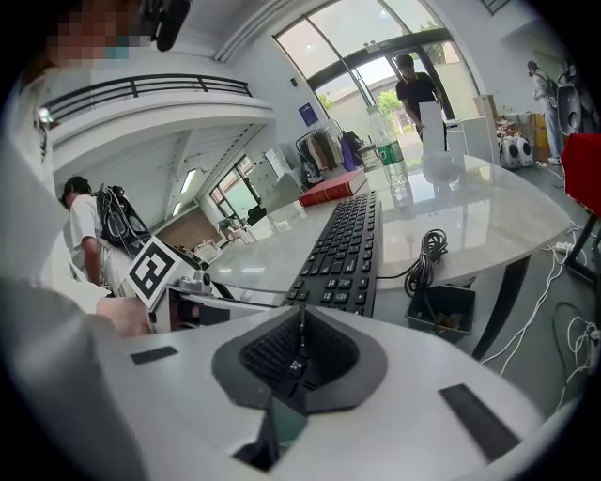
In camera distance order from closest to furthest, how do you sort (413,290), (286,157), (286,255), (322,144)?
(413,290), (286,255), (322,144), (286,157)

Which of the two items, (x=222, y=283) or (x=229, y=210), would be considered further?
(x=229, y=210)

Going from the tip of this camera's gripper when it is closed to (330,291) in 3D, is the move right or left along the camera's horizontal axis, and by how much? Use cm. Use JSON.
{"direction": "right", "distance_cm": 4.2}

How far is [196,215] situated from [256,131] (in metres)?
3.952

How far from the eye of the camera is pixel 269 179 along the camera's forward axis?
3.431 m

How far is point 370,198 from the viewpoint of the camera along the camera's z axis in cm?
31.8

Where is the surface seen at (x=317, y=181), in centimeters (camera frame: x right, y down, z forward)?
(35.9, -126.8, 299.2)

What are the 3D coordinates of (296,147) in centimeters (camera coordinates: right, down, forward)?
(-12.1, -207.0, 285.3)

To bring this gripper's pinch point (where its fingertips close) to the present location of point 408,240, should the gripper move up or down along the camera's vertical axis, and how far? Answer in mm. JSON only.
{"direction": "up", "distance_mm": 50}

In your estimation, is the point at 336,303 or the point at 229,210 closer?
the point at 336,303

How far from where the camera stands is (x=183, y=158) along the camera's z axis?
2093 mm

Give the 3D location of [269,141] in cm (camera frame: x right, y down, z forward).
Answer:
(-83.6, -250.4, 316.0)

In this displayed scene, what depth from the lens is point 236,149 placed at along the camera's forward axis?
3.562 m

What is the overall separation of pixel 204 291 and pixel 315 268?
16.9 cm

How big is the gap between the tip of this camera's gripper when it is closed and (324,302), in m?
0.063

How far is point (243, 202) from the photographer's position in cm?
483.9

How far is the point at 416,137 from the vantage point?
83.65 inches

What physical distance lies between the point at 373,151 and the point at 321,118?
4.277ft

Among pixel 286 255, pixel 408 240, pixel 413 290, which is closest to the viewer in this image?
pixel 413 290

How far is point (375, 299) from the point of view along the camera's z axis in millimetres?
132

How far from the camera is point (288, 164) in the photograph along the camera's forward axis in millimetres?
3075

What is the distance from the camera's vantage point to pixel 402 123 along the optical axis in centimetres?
210.3

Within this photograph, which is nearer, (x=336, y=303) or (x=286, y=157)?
(x=336, y=303)

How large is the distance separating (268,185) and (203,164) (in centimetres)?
214.1

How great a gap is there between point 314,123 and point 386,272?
3494 mm

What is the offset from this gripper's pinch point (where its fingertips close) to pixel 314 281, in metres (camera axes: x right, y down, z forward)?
(0.025, 0.008, 0.091)

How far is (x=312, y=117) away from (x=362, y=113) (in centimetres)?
110.0
